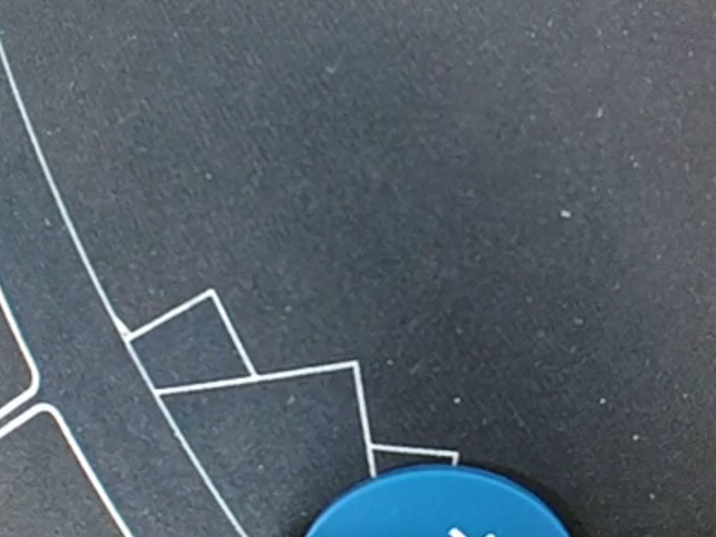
Query: Find the depth of point (13, 248). Measure in cm. Tell me briefly.
Result: The depth is 10.4 cm.
Query: Give me the direct distance from point (13, 248) to point (170, 351). Measure in cm. Tell me briefly.
Result: ~3.7 cm
Query: How distant is point (525, 246) from point (338, 89) in cm? Tell me briefly.
Result: ~3.9 cm
Query: depth of point (525, 246)
Measure in cm. Tell me briefly.
Result: Point (525, 246) sits about 9.4 cm away.
Query: What's the z-distance of point (170, 351) from the camera in cm? Tell me briefly.
Result: Point (170, 351) sits about 10.0 cm away.
Query: Under 4.5 cm from the camera, point (338, 89)? Write 1 for yes and 0 for no.
Result: 0
Query: Can you tell how far point (279, 96) is from the camera in cm? Tell me briefly.
Result: Its depth is about 9.9 cm.
